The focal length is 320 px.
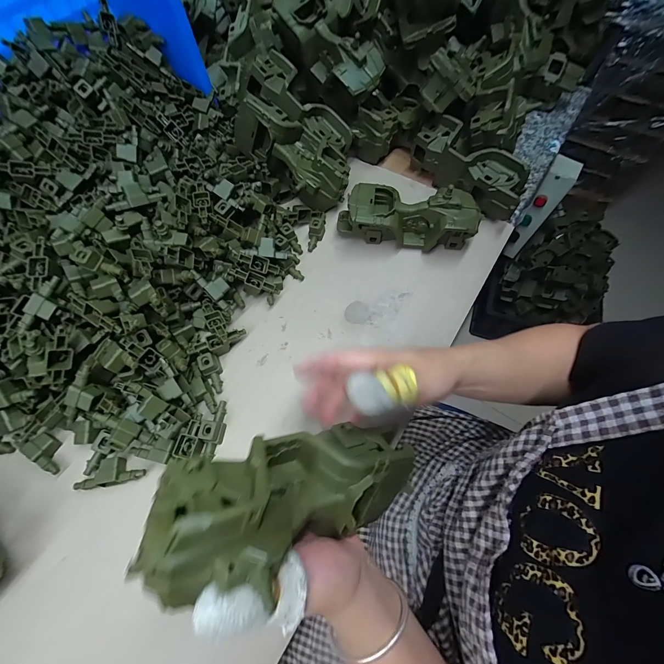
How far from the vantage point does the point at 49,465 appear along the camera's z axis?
33.1 centimetres

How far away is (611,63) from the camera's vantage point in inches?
43.26

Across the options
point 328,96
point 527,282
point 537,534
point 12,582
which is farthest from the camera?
point 527,282

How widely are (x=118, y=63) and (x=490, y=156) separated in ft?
1.76

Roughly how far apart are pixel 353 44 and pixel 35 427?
0.59 metres

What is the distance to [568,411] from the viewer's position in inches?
9.60

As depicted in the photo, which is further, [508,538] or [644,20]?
[644,20]

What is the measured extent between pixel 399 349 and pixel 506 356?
4.37 inches

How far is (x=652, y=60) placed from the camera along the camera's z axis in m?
1.07

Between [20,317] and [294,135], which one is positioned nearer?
[20,317]

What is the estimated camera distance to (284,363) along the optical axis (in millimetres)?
385

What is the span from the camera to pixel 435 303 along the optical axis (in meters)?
0.43

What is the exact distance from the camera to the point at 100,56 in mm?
436

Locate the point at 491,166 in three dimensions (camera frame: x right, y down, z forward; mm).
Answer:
(221, -229, 437)

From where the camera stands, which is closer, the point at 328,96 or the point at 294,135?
the point at 294,135

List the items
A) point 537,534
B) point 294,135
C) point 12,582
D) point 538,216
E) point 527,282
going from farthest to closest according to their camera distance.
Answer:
point 527,282 → point 538,216 → point 294,135 → point 12,582 → point 537,534

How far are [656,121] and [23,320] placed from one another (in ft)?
6.39

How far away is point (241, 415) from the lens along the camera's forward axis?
36.1 centimetres

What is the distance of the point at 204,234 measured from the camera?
1.296 feet

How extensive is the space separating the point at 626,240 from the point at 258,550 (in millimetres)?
1951

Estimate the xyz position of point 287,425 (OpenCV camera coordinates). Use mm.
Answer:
(-51, 106, 359)

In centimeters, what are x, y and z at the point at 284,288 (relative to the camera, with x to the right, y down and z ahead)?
(-6.5, -5.9, 43.2)

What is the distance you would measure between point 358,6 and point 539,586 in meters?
0.69
